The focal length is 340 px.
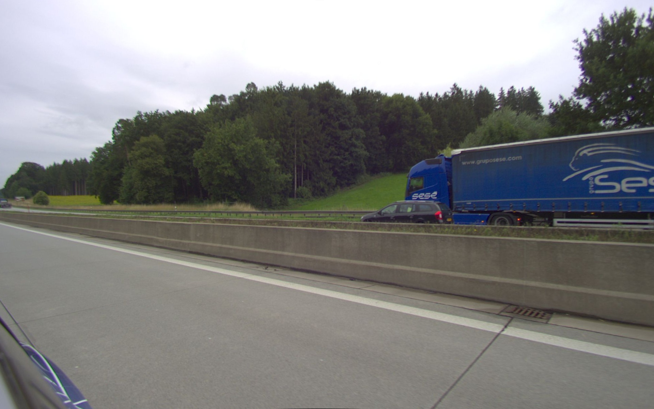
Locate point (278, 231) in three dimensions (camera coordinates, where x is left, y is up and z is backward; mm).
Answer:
(1117, -708, -8702)

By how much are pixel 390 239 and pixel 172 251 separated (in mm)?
8703

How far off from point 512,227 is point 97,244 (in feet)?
50.5

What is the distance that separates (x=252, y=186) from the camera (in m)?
58.8

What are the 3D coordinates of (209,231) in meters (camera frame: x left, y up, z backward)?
(3.54, -0.85, -10.76)

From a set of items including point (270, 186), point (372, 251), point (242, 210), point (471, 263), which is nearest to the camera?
point (471, 263)

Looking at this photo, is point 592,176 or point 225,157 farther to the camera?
point 225,157

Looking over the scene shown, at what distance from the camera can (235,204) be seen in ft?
188

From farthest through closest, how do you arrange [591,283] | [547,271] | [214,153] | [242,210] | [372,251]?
[214,153] > [242,210] > [372,251] > [547,271] > [591,283]

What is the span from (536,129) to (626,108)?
9322mm

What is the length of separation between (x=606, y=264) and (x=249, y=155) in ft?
176

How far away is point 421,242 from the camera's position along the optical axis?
243 inches

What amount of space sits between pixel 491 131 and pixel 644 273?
104ft

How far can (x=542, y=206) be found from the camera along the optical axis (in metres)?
14.8

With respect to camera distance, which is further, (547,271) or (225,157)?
(225,157)

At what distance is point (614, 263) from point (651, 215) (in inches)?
481

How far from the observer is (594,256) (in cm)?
452

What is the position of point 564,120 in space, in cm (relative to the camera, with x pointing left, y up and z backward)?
(-1883, 627, -2643)

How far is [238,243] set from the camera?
9.71 metres

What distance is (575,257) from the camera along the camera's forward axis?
470cm

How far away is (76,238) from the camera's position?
1735 cm

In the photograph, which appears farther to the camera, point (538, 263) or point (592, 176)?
point (592, 176)

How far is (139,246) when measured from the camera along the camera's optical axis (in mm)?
13391
